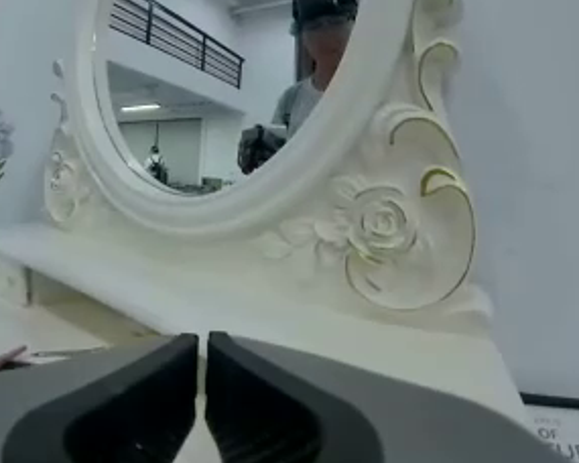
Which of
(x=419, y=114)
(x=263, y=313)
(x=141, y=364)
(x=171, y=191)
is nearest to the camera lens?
(x=141, y=364)

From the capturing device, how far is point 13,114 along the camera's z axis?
0.534 meters

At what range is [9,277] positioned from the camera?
0.341 meters

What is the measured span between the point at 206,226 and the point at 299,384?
286mm

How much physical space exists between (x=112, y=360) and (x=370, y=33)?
1.018 feet

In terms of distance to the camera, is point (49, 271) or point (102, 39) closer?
point (49, 271)

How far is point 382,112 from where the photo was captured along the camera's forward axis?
26.7 centimetres

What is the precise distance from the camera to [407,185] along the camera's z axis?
277 millimetres

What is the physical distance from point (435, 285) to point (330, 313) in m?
0.103

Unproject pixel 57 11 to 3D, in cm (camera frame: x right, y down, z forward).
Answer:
(-47.1, -46.6, 42.4)

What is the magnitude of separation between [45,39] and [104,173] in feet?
1.388

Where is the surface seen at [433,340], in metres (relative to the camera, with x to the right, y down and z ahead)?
(0.132, 0.099, 0.277)

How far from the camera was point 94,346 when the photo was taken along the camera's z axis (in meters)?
0.318

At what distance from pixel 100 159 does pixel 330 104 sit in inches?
13.32

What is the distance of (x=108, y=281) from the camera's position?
0.312 m

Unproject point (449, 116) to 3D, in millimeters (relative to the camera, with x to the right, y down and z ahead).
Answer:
(146, -96, 258)

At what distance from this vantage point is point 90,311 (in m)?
0.387

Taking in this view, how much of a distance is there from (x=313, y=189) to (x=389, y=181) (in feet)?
0.230

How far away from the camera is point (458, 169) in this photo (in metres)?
0.262

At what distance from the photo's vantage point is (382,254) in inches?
10.99

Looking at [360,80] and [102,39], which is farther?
[102,39]

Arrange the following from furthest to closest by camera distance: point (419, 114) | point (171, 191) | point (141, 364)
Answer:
point (171, 191) → point (419, 114) → point (141, 364)

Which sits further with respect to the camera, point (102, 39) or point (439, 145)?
point (102, 39)
